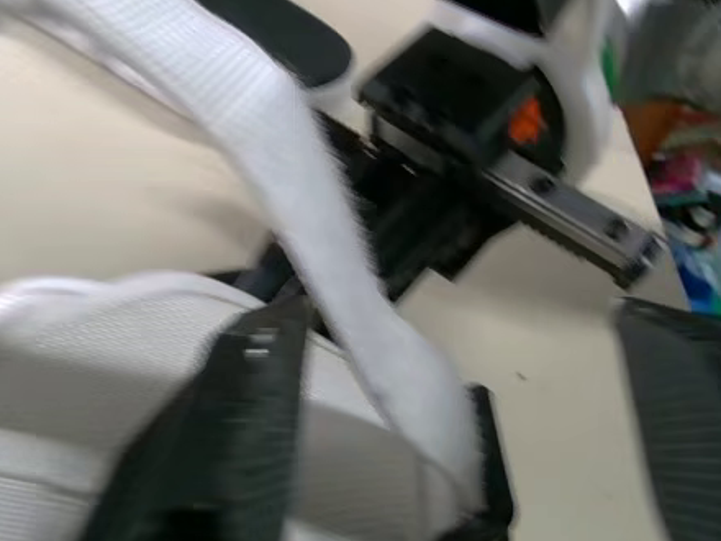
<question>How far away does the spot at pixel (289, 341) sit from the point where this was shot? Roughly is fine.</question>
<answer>0.08 meters</answer>
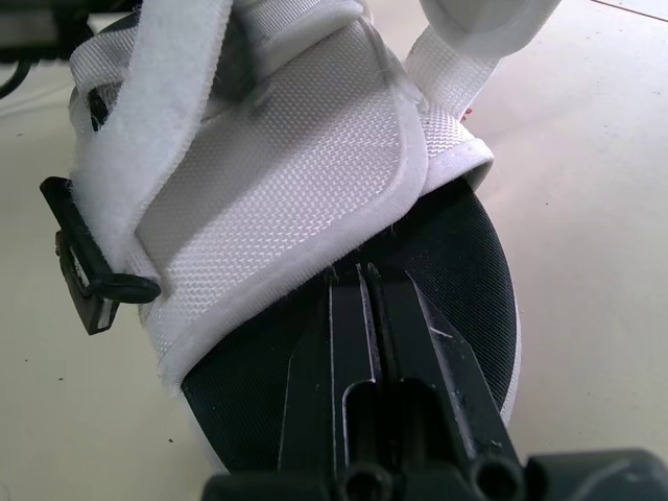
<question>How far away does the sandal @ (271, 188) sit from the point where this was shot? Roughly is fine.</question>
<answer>0.08 meters</answer>
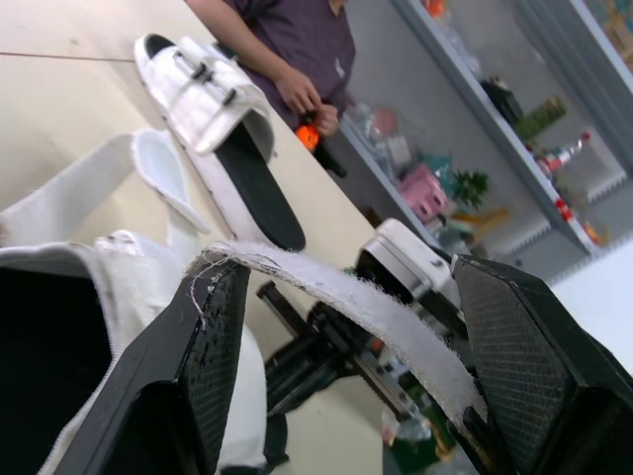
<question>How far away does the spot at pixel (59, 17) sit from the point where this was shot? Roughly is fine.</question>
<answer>0.31 meters</answer>
